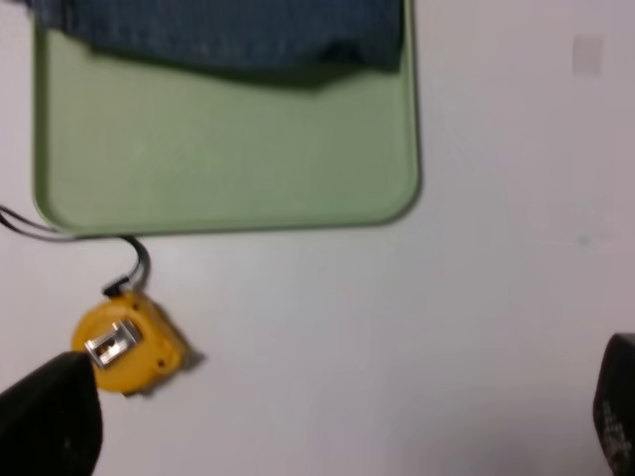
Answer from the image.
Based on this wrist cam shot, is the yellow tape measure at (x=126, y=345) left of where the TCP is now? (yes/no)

Yes.

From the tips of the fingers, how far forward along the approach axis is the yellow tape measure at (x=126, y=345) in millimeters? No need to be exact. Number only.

231

